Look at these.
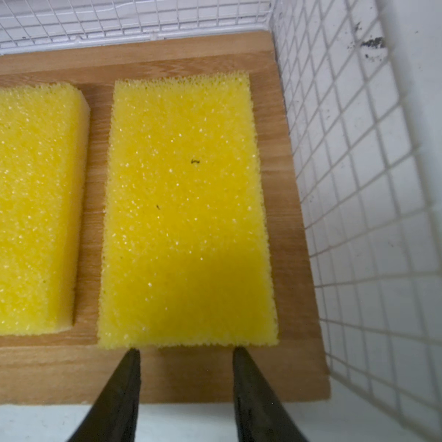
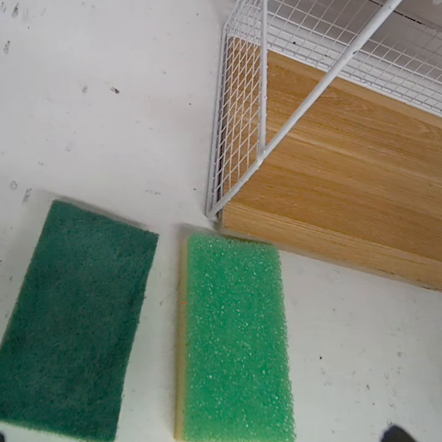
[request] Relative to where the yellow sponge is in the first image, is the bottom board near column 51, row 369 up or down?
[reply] down
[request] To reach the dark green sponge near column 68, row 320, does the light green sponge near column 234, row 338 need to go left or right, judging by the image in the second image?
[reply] left
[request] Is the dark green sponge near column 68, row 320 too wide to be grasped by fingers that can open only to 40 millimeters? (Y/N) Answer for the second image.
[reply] Y
